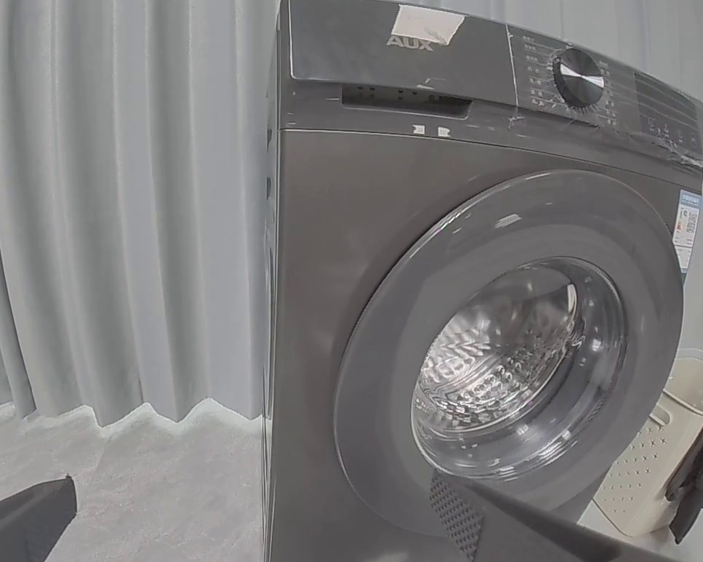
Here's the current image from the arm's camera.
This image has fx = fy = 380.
Q: From this vantage point, how far off is the spot at pixel (x=240, y=304) in mm? Return JSON.
A: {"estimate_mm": 863}
Q: How much distance separates the camera from the spot at pixel (x=138, y=321) in mm? Return JSON.
A: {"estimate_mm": 830}
Q: Is it the spot at pixel (x=29, y=107) or the spot at pixel (x=579, y=249) that's farther from the camera? Return JSON.
A: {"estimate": "spot at pixel (x=29, y=107)"}
Q: depth from camera for the spot at pixel (x=310, y=323)
I need it in mm. Return JSON.
A: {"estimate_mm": 366}
Q: what is distance of the spot at pixel (x=172, y=20) to the camera
I need it in mm. Return JSON.
A: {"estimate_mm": 651}
Q: Tell me the distance from the camera to the spot at pixel (x=503, y=397). I need it in mm. Return JSON.
A: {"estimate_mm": 608}
Q: Judging from the image, how far is the spot at pixel (x=172, y=20) from the spot at pixel (x=579, y=249) in mm? Return JSON.
A: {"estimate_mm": 836}
